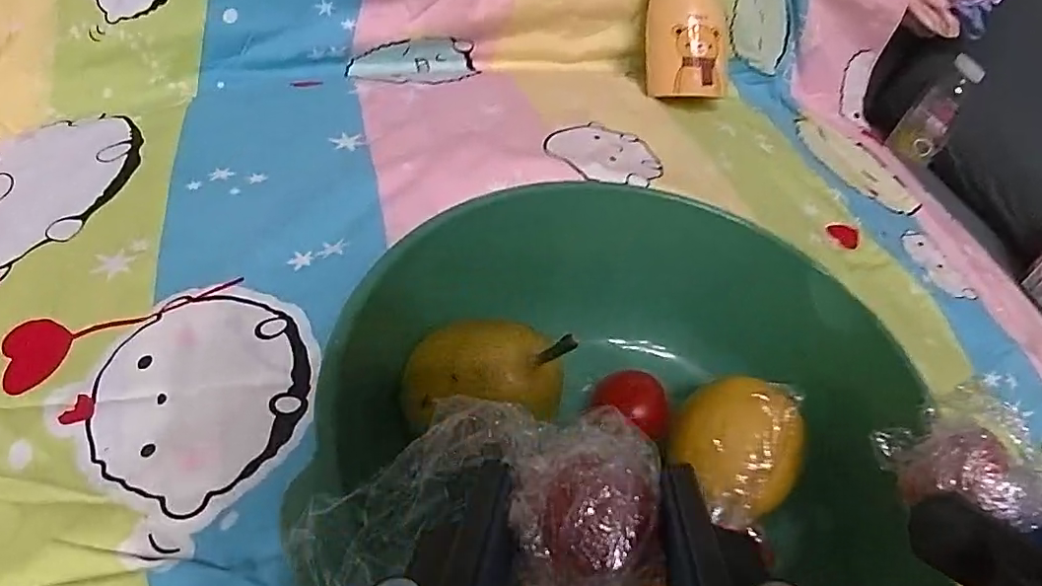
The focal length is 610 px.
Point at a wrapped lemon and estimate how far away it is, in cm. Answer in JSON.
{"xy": [741, 439], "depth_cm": 20.3}
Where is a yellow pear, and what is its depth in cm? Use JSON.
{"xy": [480, 370], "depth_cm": 18.1}
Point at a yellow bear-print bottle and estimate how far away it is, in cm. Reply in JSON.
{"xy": [684, 25], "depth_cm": 44.0}
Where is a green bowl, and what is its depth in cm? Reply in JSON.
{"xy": [495, 256], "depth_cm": 21.8}
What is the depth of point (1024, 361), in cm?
41.8
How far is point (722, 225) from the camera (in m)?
0.243
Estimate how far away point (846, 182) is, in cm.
51.5
